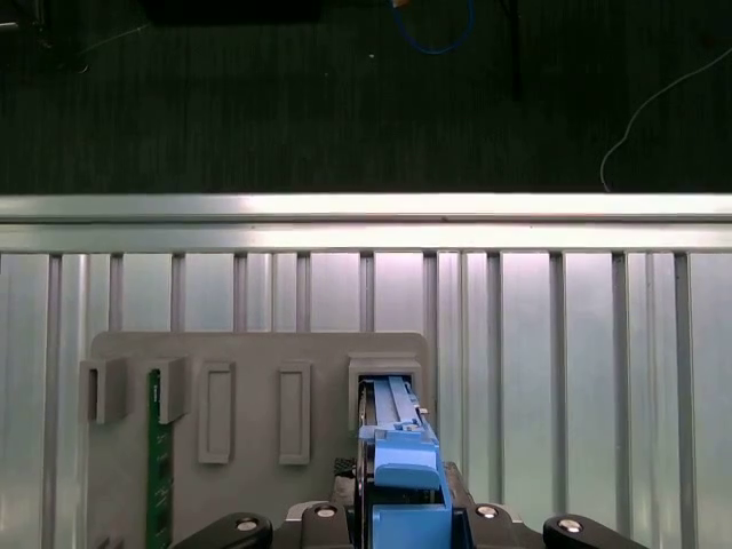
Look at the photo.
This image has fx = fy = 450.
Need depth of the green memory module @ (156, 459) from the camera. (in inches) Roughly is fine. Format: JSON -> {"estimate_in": 10}
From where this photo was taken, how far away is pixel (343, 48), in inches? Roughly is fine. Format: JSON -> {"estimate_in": 44}
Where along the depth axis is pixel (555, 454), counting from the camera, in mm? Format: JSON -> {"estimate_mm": 280}
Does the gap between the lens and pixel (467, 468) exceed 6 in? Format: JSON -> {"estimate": true}
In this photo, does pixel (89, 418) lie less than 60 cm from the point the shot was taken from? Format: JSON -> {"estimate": true}
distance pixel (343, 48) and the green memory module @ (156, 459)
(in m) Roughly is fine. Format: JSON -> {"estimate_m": 1.10}
